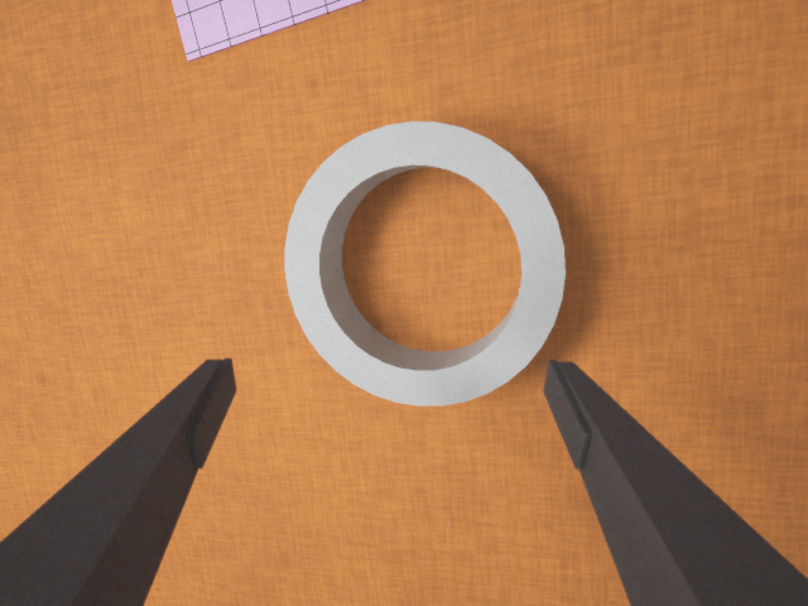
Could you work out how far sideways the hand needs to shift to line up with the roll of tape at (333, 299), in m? left by 0.024 m
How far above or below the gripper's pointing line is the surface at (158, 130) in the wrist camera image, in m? up by 0.039 m
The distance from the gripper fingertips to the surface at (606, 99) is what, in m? 0.128 m
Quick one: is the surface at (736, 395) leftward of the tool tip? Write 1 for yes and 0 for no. 0
